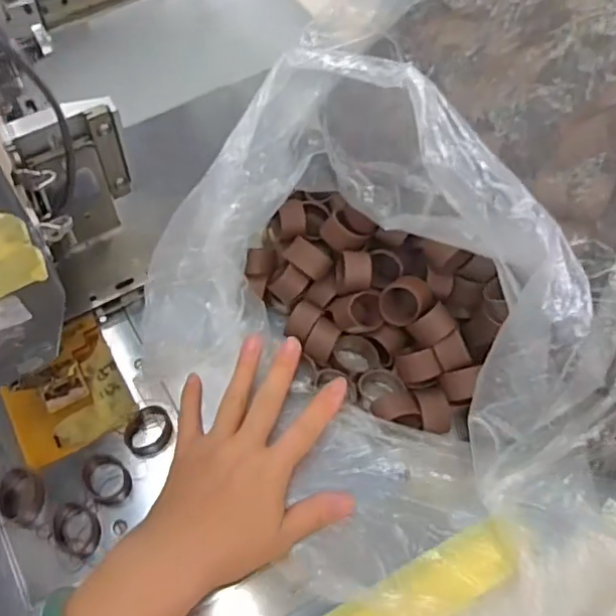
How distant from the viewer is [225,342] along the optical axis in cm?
41.4

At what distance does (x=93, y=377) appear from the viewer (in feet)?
1.313

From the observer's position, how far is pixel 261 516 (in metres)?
0.335

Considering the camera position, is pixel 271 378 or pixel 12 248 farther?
pixel 271 378

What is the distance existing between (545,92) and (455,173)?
103 millimetres

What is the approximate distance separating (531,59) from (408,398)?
20.8cm

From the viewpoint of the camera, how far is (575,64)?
0.337 metres

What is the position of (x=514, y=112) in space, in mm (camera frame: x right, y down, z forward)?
(114, -111, 357)

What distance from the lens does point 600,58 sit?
32.9 cm

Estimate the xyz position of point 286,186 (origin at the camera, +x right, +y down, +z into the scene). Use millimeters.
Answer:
(-17, -77, 382)

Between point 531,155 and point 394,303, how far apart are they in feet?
0.390

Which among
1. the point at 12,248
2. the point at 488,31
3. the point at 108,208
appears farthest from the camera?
the point at 108,208

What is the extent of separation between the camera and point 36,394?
1.272 feet

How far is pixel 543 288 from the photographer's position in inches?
11.53

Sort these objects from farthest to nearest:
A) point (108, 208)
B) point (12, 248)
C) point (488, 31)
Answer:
point (108, 208), point (488, 31), point (12, 248)

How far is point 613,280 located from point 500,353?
0.308 feet

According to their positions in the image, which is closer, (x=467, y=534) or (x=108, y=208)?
(x=467, y=534)

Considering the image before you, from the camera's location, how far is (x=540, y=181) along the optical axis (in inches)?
14.52

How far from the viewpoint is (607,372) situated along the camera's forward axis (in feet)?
1.178

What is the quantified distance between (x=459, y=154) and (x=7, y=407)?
323 millimetres

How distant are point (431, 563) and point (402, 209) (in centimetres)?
21.0

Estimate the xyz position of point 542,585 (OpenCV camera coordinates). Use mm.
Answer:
(125, 154, 344)
